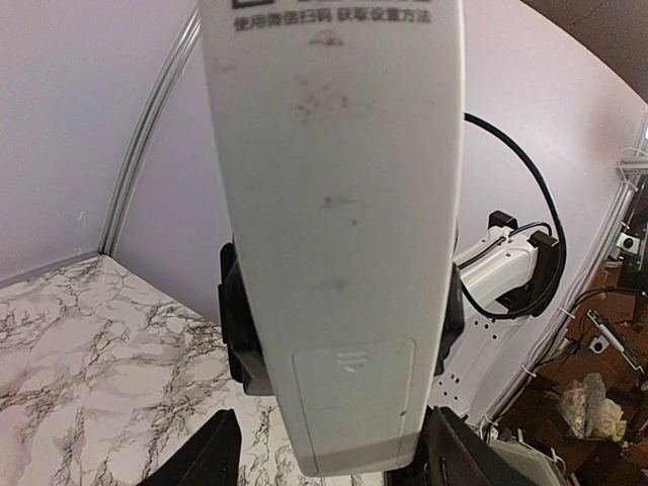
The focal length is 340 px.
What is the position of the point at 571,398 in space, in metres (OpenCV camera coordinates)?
(1.354, 0.832, 1.468)

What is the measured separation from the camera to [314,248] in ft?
0.173

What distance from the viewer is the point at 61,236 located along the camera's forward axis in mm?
550

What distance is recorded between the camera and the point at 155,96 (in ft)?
2.072

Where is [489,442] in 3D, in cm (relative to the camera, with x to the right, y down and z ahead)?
(38.3, 46.3, 67.3)

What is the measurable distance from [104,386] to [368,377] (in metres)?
0.471

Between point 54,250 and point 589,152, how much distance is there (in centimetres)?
115.0

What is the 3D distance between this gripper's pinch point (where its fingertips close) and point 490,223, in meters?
0.350

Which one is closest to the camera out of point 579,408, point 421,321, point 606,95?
point 421,321

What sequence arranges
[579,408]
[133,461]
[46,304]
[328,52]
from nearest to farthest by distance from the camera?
[328,52], [133,461], [46,304], [579,408]

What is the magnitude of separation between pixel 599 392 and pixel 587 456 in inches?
25.24

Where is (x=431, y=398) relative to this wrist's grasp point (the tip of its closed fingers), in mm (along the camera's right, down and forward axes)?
(146, 161, 356)

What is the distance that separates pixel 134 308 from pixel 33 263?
233 millimetres

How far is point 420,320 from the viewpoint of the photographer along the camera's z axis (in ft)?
0.202

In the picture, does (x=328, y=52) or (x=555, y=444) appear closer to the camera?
(x=328, y=52)

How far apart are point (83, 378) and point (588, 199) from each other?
38.50 inches

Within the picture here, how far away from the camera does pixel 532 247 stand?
12.74 inches

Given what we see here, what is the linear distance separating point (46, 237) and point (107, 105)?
0.282m

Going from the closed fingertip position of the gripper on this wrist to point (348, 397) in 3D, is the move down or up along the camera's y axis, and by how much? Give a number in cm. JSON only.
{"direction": "up", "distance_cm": 2.0}

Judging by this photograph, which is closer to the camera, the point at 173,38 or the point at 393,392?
the point at 393,392

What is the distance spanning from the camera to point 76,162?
0.513m

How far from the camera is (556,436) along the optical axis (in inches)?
57.74

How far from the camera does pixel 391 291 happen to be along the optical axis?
5.8cm

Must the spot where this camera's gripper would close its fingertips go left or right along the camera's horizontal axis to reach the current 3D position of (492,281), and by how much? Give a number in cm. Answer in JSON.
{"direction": "right", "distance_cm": 16.1}

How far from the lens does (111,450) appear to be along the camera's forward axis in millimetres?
297

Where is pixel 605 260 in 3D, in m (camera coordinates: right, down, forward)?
(0.624, 0.024, 0.601)

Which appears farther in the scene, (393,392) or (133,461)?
(133,461)
